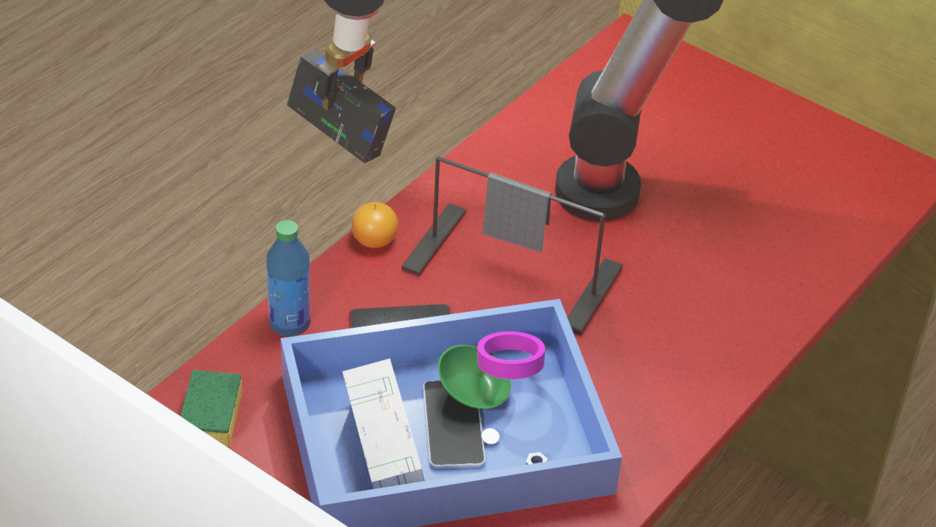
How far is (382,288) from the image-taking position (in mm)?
2760

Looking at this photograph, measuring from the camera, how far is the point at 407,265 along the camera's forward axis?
2.780 meters

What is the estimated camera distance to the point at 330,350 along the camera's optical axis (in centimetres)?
259.3

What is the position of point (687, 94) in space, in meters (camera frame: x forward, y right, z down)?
(3.128, 0.367, -0.282)

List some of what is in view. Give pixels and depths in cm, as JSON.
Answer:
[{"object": "box", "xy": [383, 425], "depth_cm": 246.1}, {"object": "sponge", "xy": [213, 403], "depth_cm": 253.1}]

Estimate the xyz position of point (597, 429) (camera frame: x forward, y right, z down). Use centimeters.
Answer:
(249.9, 17.3, 22.2)

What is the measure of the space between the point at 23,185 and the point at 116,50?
0.533 m

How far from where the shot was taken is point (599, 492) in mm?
2484

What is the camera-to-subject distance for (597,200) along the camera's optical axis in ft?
9.415

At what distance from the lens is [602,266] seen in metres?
2.798

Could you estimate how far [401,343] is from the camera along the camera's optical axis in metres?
2.618

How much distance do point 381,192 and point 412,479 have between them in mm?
1896

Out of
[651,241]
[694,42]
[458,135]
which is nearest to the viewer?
[651,241]

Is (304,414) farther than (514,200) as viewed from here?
No

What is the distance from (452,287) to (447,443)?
0.315 meters

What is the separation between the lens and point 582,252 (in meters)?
2.834

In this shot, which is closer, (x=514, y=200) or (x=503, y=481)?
(x=503, y=481)

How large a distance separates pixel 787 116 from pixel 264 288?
4.476 ft
